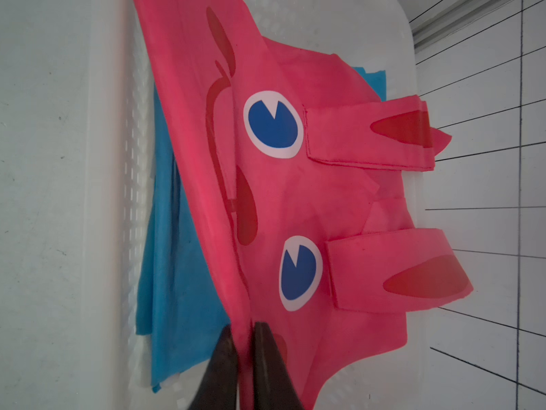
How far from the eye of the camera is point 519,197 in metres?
0.346

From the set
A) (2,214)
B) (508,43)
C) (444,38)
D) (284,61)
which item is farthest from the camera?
(444,38)

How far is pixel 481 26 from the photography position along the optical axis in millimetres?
439

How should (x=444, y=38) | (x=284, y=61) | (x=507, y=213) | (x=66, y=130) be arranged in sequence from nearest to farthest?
(x=66, y=130) → (x=284, y=61) → (x=507, y=213) → (x=444, y=38)

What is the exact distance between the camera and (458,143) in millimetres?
415

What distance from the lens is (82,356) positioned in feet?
0.506

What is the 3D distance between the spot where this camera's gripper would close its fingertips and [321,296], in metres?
0.128

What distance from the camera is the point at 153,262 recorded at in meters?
0.159

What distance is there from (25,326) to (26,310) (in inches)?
0.40

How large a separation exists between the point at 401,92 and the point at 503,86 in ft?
0.852

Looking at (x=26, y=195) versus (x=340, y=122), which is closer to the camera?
(x=26, y=195)

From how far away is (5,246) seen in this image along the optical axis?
0.133 meters

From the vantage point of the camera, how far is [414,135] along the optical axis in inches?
9.43

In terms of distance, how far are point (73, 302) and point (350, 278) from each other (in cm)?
22.1

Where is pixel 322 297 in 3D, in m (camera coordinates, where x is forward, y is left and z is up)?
(0.209, -0.042, -0.077)

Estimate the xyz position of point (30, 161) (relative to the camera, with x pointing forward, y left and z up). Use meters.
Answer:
(0.143, 0.170, 0.028)

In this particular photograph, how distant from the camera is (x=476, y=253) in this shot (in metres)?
0.360

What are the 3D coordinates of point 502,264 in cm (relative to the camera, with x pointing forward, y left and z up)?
(33.8, -30.0, -7.4)

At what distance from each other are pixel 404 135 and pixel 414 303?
14.4 cm

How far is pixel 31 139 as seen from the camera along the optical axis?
0.143 m

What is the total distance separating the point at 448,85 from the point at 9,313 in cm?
64.2

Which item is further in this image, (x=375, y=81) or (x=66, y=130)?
(x=375, y=81)

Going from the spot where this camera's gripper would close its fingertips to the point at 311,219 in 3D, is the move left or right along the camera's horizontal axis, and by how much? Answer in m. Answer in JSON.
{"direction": "right", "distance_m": 0.042}

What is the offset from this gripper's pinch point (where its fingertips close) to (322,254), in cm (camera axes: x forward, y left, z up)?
(11.8, -5.3, 1.0)

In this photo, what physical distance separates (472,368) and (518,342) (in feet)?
0.191

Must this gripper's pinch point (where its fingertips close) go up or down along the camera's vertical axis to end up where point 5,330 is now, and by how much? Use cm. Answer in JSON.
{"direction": "down", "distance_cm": 2.6}

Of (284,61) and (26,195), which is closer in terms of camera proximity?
(26,195)
